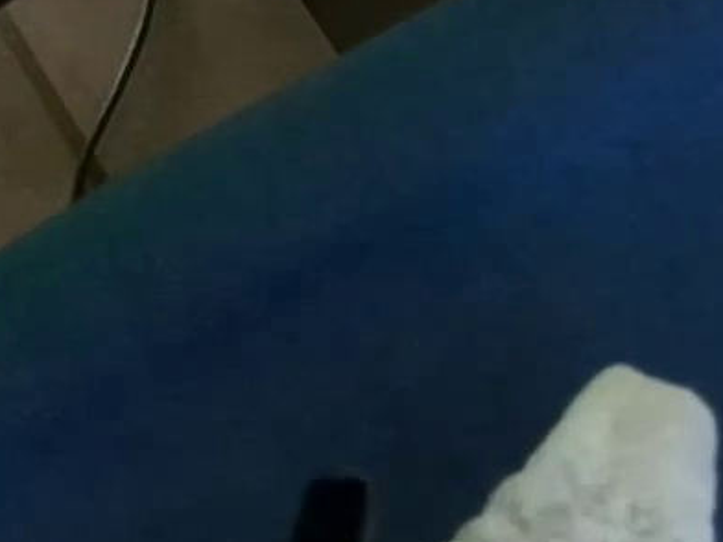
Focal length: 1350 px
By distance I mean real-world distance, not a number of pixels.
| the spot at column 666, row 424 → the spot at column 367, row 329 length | 4.3 centimetres |
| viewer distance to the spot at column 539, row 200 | 18.1 centimetres |
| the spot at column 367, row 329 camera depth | 18.2 centimetres |
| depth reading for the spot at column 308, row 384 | 18.1 centimetres |
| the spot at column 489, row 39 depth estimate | 18.9 centimetres |
